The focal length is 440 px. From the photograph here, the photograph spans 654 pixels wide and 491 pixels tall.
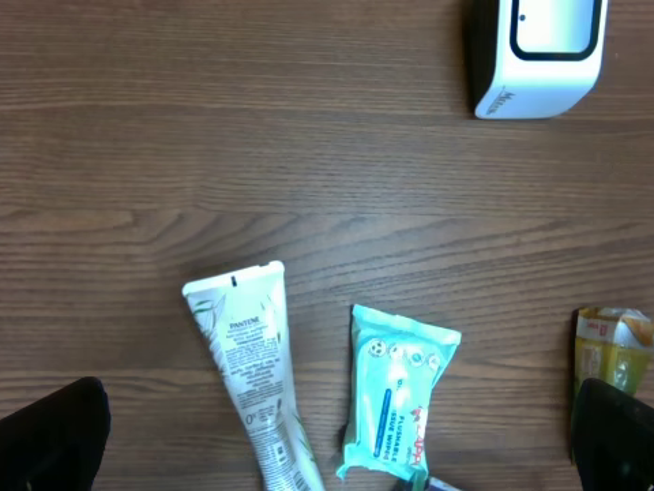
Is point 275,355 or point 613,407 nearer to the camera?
point 613,407

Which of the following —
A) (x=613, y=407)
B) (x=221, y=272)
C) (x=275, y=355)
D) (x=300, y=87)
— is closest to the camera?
(x=613, y=407)

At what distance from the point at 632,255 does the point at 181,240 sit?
39.7cm

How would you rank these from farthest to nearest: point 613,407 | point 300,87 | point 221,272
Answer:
point 300,87 → point 221,272 → point 613,407

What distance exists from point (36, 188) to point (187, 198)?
11.7 centimetres

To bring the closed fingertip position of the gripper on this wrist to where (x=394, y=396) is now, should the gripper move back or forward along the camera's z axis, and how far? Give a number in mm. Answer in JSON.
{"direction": "forward", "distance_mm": 233}

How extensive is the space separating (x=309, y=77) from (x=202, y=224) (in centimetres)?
15.7

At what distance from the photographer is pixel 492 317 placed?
375 millimetres

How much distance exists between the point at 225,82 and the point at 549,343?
0.356 metres

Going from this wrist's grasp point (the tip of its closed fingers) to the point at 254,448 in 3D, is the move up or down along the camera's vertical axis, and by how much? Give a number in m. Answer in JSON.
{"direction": "down", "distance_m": 0.113}

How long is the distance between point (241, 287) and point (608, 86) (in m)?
0.386

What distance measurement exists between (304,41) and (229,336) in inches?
10.14

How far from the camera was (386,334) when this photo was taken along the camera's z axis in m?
0.345

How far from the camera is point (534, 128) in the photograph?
1.312 ft

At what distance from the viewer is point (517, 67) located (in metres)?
0.336

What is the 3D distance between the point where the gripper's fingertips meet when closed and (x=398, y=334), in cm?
25.9

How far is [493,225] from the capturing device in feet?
1.262

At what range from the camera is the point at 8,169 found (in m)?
0.348

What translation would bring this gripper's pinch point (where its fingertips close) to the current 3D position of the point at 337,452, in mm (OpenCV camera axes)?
(8, 130, 254)

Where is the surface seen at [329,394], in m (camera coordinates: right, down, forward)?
(0.002, 0.120, 0.354)

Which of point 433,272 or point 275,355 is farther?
point 433,272

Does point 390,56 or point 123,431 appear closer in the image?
point 123,431

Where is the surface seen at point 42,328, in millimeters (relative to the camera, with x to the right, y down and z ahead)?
(-217, 63, 337)

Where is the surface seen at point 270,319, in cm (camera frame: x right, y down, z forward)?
(-4.3, 5.6, 33.5)

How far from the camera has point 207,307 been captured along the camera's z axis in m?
0.318

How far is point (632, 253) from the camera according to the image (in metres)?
0.396

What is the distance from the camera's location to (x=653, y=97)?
0.417m
